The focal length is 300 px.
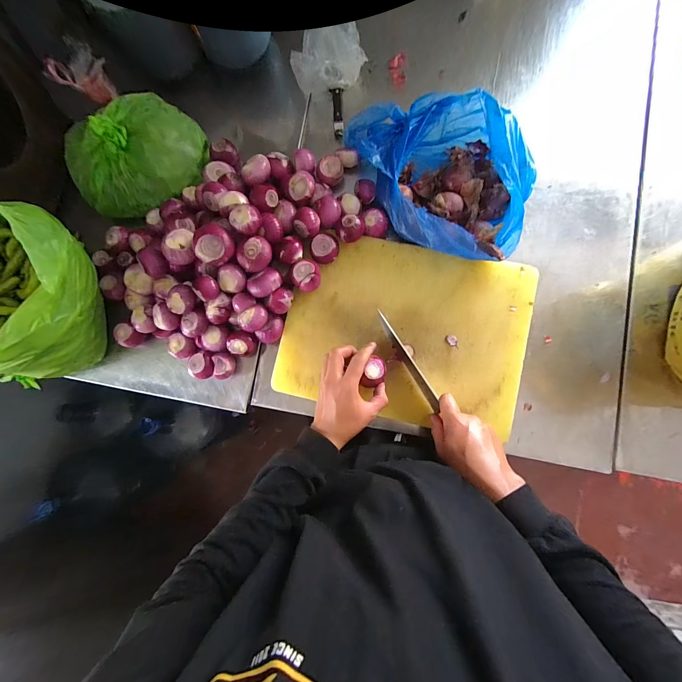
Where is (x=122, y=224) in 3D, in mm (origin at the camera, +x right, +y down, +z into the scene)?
(-432, -231, 593)

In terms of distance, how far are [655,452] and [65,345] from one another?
0.970 meters

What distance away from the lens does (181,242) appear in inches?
18.51

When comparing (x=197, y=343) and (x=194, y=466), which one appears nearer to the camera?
(x=197, y=343)

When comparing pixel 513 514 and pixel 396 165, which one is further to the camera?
pixel 396 165

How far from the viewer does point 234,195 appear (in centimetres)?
47.3

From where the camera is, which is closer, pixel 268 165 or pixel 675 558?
pixel 268 165

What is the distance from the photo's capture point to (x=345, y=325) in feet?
1.728

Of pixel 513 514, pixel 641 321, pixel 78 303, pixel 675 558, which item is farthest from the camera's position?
pixel 675 558

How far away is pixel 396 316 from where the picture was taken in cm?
52.4

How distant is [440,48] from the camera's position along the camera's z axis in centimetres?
57.7

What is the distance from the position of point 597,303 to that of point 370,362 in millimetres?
398

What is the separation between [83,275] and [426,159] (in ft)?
2.014

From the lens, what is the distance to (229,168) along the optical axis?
546mm

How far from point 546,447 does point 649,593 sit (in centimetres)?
126.7

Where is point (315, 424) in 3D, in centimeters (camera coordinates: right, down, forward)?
(-3.7, 12.3, 44.2)

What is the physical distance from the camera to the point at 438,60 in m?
0.576

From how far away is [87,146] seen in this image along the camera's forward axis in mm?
506

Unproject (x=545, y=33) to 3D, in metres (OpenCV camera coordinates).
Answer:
(0.379, -0.572, 0.558)

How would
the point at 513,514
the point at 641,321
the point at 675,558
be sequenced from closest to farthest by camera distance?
1. the point at 513,514
2. the point at 641,321
3. the point at 675,558

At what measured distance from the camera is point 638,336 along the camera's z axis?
0.528 metres

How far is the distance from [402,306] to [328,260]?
0.492 ft

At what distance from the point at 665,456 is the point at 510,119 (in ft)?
1.950
